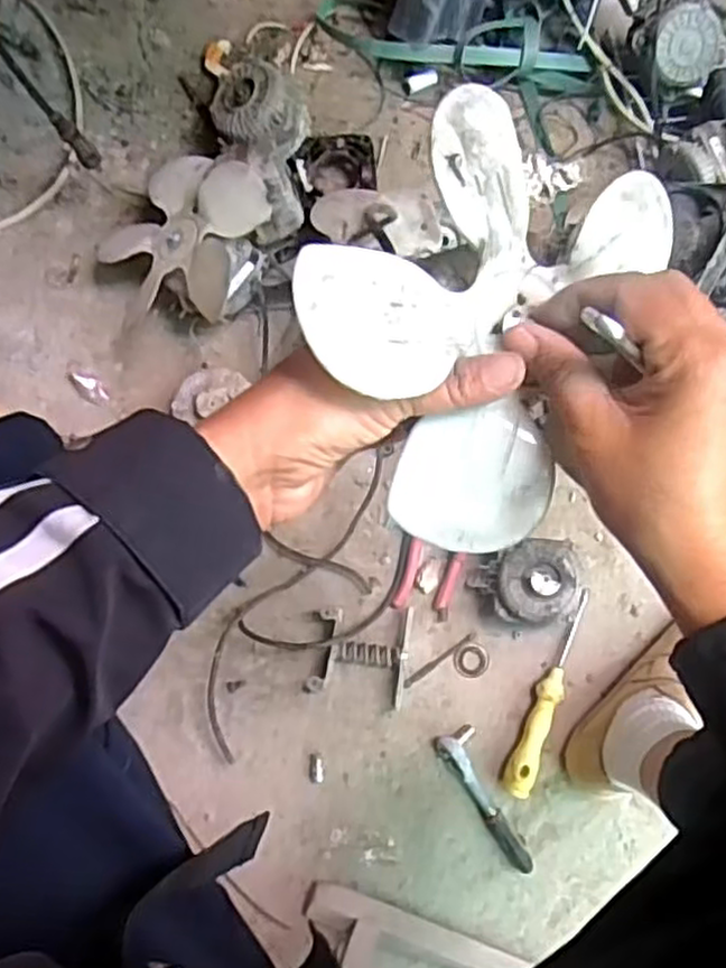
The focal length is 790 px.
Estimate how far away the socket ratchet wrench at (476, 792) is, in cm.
76.1
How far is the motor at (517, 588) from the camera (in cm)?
76.9
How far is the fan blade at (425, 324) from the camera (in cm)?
32.9
